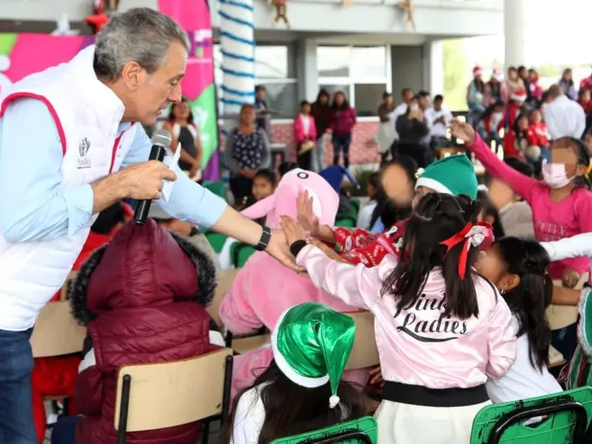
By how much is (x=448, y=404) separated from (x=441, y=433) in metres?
0.08

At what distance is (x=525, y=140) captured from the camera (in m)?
12.3

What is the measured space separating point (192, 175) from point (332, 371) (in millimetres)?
6772

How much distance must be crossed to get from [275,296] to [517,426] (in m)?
1.14

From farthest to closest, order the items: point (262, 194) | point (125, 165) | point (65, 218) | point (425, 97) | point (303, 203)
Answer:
point (425, 97) → point (262, 194) → point (303, 203) → point (125, 165) → point (65, 218)

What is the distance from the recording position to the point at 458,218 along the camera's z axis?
255 centimetres

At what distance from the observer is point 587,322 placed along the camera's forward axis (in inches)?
120

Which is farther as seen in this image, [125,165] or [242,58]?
[242,58]

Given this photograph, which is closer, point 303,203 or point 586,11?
point 303,203

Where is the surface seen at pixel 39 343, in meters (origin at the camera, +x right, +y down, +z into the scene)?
(-0.94, 0.45, 3.19)

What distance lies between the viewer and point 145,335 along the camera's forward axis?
2.60m

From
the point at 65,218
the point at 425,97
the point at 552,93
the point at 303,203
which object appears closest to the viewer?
the point at 65,218

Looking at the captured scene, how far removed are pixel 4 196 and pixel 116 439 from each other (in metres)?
1.11

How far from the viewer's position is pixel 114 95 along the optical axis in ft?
6.39

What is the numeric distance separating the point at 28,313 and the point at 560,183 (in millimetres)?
3107

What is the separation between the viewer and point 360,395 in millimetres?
2382

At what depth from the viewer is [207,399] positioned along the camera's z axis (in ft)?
8.74

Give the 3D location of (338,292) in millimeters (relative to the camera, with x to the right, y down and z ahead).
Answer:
(131, 220, 2735)

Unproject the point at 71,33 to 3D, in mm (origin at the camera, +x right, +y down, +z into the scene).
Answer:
(-2375, -1993, 9238)

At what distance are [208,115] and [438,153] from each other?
257 centimetres

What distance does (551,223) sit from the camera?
14.5 ft

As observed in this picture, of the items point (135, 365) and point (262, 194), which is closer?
point (135, 365)

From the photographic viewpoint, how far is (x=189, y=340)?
2688 millimetres
